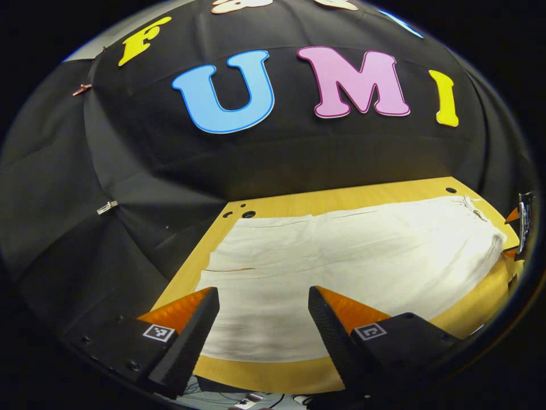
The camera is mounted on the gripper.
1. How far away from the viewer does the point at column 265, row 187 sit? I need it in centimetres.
The point at column 265, row 187 lies at roughly 69.8 cm from the camera.
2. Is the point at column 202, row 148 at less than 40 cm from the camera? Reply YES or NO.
NO
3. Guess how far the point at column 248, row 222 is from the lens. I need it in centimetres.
The point at column 248, row 222 appears at a camera distance of 63.5 cm.
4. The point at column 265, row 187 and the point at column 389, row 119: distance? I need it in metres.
The point at column 265, row 187 and the point at column 389, row 119 are 0.537 m apart.
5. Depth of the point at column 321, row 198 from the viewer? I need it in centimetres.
The point at column 321, row 198 has a depth from the camera of 67.9 cm.
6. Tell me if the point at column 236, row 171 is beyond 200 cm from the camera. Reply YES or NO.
NO
